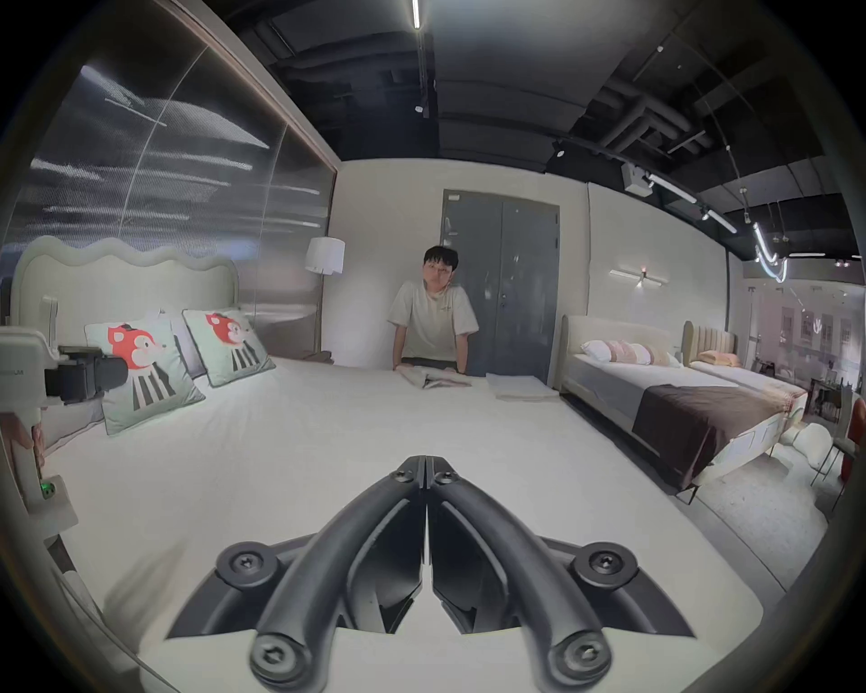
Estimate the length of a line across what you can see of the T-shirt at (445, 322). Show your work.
Physical span ≈ 54.6 cm
Edge pixels: (388, 317), (478, 325)
Apparent span = √((478 − 388)² + (325 − 317)²) = 90 px
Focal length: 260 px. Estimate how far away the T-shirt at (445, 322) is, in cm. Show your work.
Depth = focal length × physical span ÷ apparent span = 260 × 54.6 ÷ 90 = 157.7 cm
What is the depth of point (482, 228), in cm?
270.0
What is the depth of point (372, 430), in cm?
69.1
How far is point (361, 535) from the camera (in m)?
0.062
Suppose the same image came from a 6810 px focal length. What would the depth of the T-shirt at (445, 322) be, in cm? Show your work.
Depth = focal length × physical span ÷ apparent span = 6810 × 54.6 ÷ 90 = 4131.4 cm
